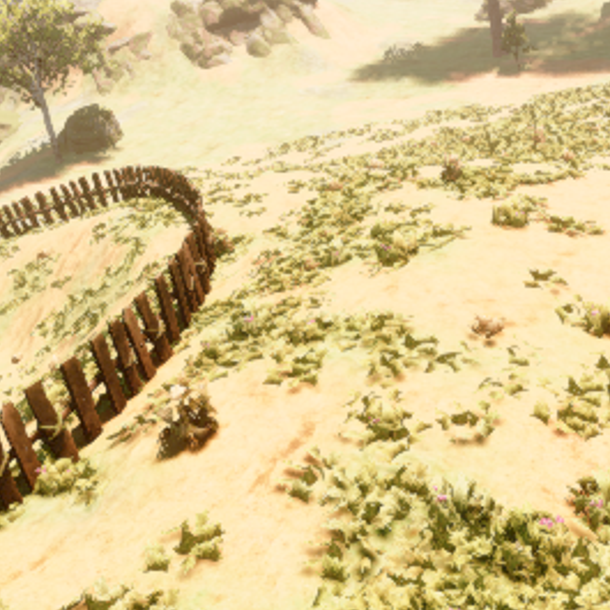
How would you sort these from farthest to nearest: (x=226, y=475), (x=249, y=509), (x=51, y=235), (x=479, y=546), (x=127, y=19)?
(x=127, y=19) → (x=51, y=235) → (x=226, y=475) → (x=249, y=509) → (x=479, y=546)

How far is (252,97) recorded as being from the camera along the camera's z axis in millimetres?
48581

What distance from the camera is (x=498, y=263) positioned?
40.4 ft

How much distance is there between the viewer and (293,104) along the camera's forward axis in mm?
45590

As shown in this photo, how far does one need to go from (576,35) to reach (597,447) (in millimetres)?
46961

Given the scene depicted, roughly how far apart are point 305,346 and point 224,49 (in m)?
49.2

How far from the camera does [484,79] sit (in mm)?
43445

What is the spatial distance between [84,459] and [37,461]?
64 cm

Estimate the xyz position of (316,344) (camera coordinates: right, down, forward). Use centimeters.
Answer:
(16, 48, 1080)

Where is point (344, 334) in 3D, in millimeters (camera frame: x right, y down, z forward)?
(562, 354, 10874)

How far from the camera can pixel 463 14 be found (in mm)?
62739

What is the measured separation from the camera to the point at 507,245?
13.0 meters

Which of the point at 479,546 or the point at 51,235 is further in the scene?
the point at 51,235

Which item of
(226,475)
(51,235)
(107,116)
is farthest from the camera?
(107,116)

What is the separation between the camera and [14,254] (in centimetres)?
2494

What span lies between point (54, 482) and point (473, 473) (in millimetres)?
5240

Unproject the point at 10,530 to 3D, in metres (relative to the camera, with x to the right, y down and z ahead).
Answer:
(-3.56, 2.63, 9.39)

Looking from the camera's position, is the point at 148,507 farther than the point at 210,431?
No

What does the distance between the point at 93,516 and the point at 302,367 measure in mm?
3161

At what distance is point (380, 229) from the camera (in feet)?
46.0

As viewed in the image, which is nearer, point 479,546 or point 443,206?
point 479,546

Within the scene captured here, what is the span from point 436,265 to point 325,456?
451cm

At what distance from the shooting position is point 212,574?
7.71m
